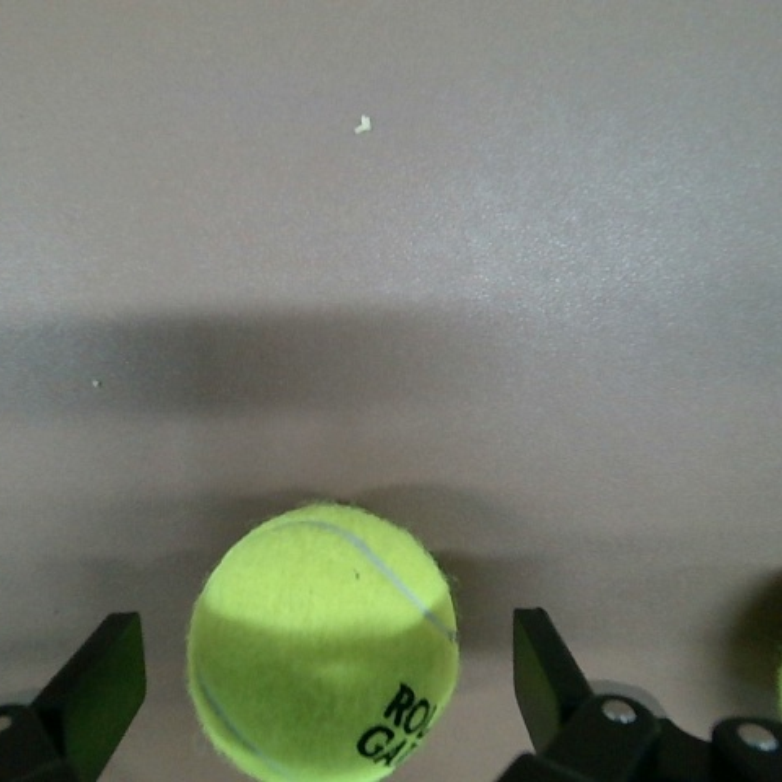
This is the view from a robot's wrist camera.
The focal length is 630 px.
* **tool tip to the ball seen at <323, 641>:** 32 mm
